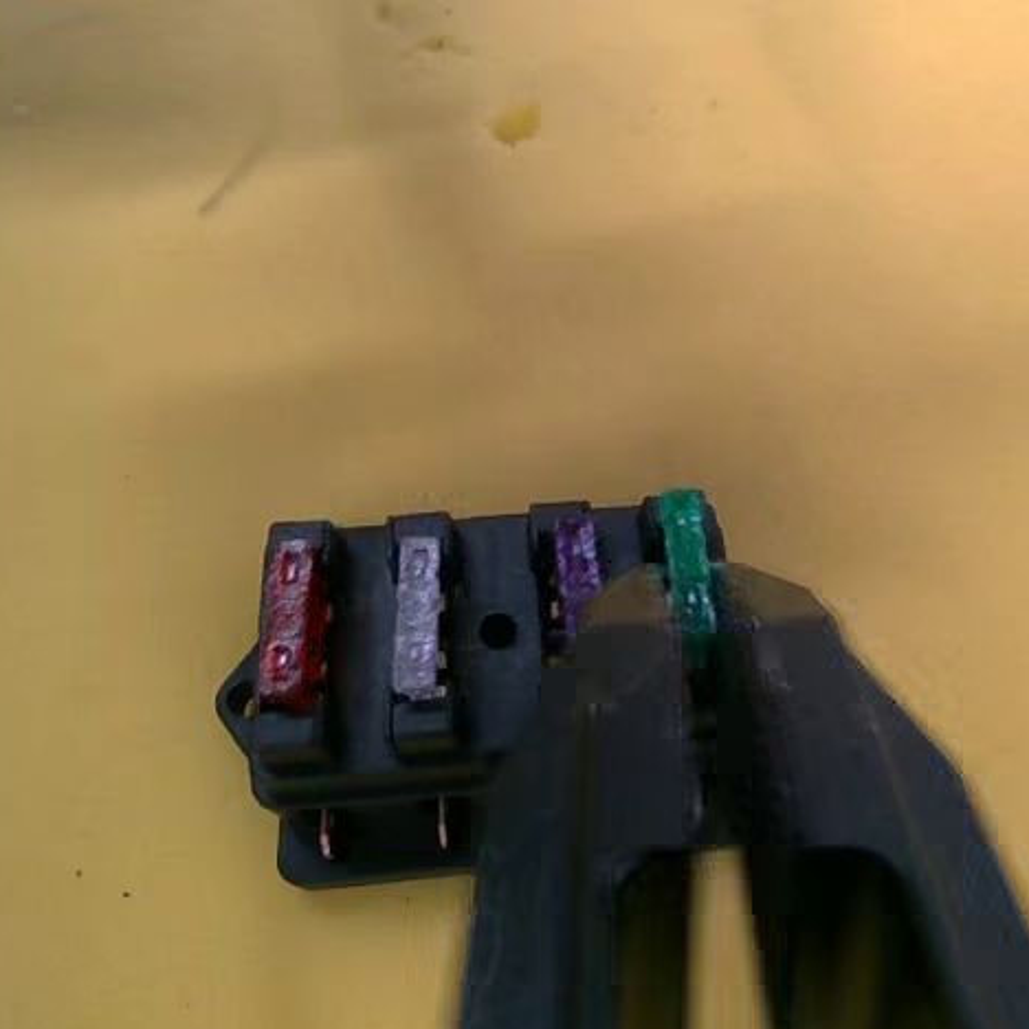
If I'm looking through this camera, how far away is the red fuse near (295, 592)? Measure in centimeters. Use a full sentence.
The distance between the lens and the red fuse near (295, 592) is 11 cm.
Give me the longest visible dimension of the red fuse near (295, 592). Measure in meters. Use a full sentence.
In the real world, the longest dimension of the red fuse near (295, 592) is about 0.02 m.
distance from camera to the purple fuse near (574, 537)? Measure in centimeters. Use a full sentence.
Seen from the camera, the purple fuse near (574, 537) lies at a depth of 11 cm.
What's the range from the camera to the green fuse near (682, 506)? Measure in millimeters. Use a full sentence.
Seen from the camera, the green fuse near (682, 506) lies at a depth of 111 mm.
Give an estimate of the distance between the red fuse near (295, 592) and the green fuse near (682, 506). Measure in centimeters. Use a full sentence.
The distance separating the red fuse near (295, 592) and the green fuse near (682, 506) is roughly 5 cm.
